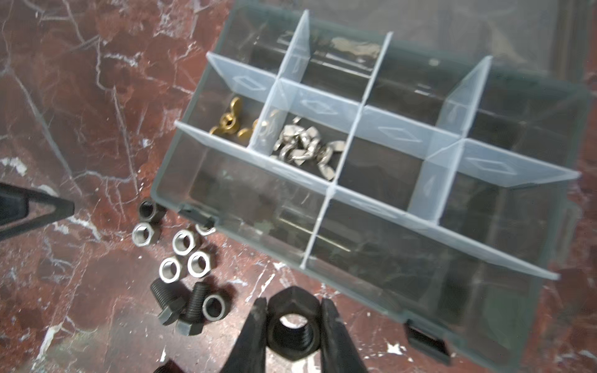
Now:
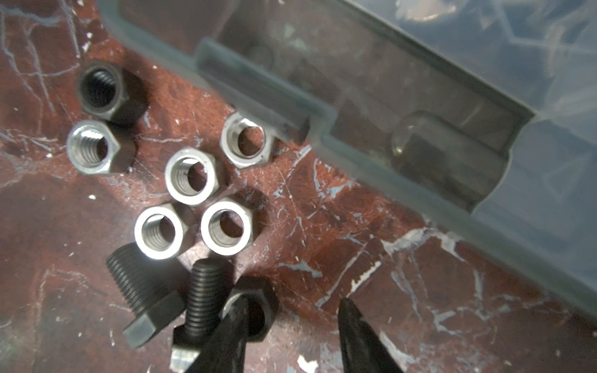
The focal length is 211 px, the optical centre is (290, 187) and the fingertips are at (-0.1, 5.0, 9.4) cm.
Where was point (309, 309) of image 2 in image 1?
[242, 303]
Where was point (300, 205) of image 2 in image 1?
[234, 250]
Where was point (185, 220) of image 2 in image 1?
[181, 263]
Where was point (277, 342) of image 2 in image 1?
[227, 324]
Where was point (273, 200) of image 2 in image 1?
[222, 249]
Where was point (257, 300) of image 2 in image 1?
[218, 300]
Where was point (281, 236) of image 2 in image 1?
[226, 266]
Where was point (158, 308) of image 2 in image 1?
[173, 304]
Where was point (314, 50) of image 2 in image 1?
[235, 179]
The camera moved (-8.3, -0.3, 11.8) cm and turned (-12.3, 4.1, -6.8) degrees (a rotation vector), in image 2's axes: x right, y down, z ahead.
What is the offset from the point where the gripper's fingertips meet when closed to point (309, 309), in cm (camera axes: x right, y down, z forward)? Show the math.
Same point in image 1: (242, 303)
Lens distortion: small
Without the rotation = (242, 303) rotated by (12.3, -4.1, 6.8) degrees = (221, 245)
Parallax in x = 221 - 309 = -88 px
Pixels from centre = 221 - 290 = -69 px
Depth = (focal length * move right - pixels from centre * move ahead) / parallax = (211 * (-8.3) - (-69) * 11.8) / (-88) = (-1751.3 - (-814.2)) / (-88) = -937.1 / (-88) = 10.6 cm
Right of the camera: about 0.9 cm
Down from the camera: about 5.7 cm
From the fingertips = (right, down, depth) - fingertips = (0.9, 5.7, 10.6) - (-0.1, 5.0, 9.4) = (1.0, 0.7, 1.2) cm
Between the fingers? maybe
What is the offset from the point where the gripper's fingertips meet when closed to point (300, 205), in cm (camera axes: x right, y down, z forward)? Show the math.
Same point in image 1: (234, 250)
Lens distortion: small
Without the rotation = (234, 250) rotated by (12.3, -4.1, 6.8) degrees = (215, 196)
Parallax in x = 215 - 300 = -85 px
Pixels from centre = 215 - 290 = -75 px
Depth = (focal length * move right - pixels from centre * move ahead) / parallax = (211 * (-8.3) - (-75) * 11.8) / (-85) = (-1751.3 - (-885)) / (-85) = -866.3 / (-85) = 10.2 cm
Right of the camera = (x - centre x) * depth / focal length = (300 - 290) * 10.2 / 211 = 0.5 cm
Down from the camera = (y - centre y) * depth / focal length = (205 - 187) * 10.2 / 211 = 0.9 cm
From the fingertips = (right, down, depth) - fingertips = (0.5, 0.9, 10.2) - (-0.1, 5.0, 9.4) = (0.6, -4.1, 0.8) cm
Between the fingers? no
